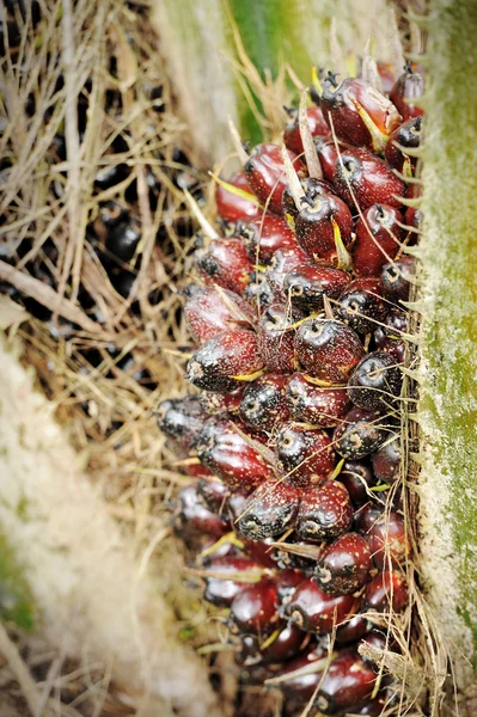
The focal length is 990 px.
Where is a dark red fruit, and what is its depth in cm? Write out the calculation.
Pixel: (359, 112)
Endpoints: (323, 84), (387, 136)
Size in the image = sqrt((387 - 323)**2 + (136 - 84)**2) = 82 px
Real size ~ 3.9 cm
Distance = focal length * real size / size in the image = 990 * 3.9 / 82 = 47.1 cm
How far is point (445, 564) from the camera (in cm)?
44.4
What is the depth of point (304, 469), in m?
0.46
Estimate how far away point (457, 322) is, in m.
0.41
